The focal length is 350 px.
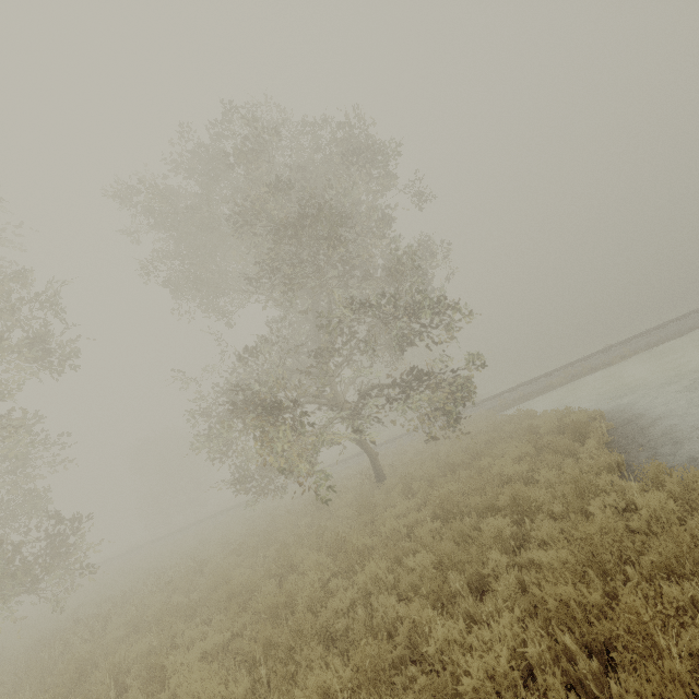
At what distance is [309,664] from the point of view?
4484mm

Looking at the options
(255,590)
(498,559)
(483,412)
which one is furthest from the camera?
(483,412)

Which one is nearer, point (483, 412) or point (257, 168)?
point (257, 168)

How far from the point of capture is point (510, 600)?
4.25 metres

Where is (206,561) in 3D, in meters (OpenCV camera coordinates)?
(-5.06, 7.54, 12.40)

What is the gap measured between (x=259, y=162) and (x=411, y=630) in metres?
11.9

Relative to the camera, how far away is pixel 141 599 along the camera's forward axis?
38.0ft

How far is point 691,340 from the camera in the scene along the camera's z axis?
22.0 meters

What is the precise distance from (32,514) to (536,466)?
63.2 feet

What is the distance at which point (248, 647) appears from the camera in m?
5.25

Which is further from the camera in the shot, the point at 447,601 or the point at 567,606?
the point at 447,601

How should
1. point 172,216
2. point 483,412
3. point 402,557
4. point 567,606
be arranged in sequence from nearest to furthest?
point 567,606
point 402,557
point 172,216
point 483,412

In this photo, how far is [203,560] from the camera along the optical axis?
12438mm

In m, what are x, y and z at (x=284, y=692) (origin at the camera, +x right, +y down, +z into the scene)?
(-0.75, 3.97, 4.04)

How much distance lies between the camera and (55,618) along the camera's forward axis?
1530 cm

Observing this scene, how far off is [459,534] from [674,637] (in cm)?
389

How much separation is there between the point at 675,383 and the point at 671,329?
16.0 m

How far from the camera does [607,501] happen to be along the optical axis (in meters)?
5.21

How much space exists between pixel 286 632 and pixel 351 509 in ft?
21.6

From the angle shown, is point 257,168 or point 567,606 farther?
point 257,168

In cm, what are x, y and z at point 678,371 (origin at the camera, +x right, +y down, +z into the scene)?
(1324, 90, 1405)
